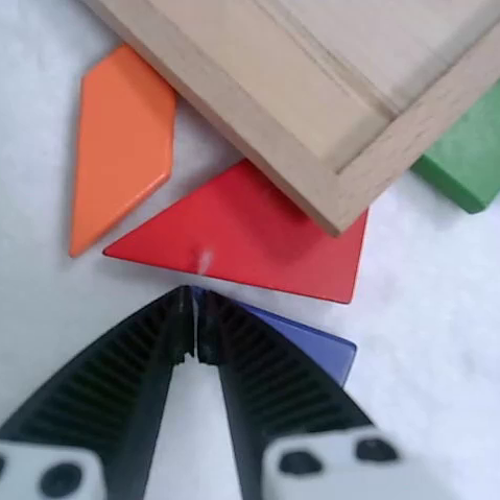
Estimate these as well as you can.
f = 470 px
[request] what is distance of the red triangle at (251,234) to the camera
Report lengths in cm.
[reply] Approximately 13.6 cm.
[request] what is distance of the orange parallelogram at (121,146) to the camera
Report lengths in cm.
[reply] Approximately 13.5 cm.
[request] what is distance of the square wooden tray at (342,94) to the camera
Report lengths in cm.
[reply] Approximately 13.2 cm.
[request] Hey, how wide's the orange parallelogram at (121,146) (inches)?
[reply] Approximately 1.1 in.
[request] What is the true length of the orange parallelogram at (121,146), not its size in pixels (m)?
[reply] Approximately 0.050 m.
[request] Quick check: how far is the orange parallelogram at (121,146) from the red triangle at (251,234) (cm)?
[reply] Approximately 4.5 cm.
